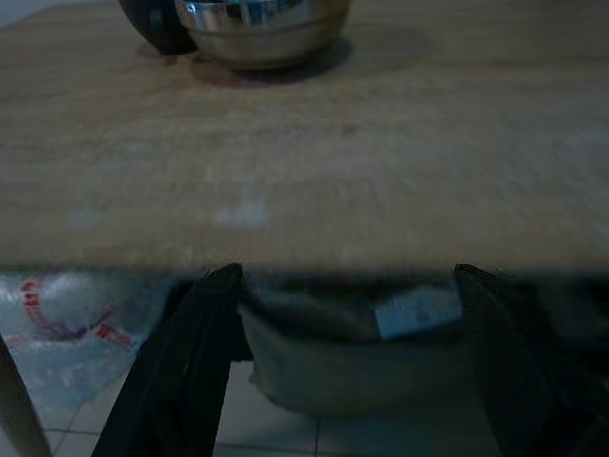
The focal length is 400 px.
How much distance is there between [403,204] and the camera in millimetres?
215

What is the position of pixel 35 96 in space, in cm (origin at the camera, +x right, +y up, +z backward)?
(-26.1, 12.8, -38.8)

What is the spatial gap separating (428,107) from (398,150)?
62 mm

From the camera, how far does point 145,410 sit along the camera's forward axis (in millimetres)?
63

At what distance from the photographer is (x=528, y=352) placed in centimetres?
7.3

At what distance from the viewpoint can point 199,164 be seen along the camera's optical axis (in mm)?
262

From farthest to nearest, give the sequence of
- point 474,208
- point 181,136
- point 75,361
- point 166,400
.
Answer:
1. point 75,361
2. point 181,136
3. point 474,208
4. point 166,400

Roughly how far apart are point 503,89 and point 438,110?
0.192ft

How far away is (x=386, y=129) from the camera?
0.891 feet

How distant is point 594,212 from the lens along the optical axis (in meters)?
0.196

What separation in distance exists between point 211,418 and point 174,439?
12mm

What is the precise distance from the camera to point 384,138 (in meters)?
0.263

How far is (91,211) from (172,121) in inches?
4.28

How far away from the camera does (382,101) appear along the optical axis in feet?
0.999

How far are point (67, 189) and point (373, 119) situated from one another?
0.208 metres

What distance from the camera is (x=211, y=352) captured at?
0.079 m

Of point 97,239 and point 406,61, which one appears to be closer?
point 97,239

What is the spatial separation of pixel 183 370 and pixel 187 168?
207 mm

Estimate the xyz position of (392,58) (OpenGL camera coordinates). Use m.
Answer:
(0.080, 0.156, -0.367)

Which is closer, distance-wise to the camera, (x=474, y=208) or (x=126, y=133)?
(x=474, y=208)

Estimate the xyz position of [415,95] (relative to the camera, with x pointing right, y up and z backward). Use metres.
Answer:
(0.085, 0.102, -0.307)

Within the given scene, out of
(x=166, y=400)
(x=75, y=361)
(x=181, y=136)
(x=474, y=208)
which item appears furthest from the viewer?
(x=75, y=361)
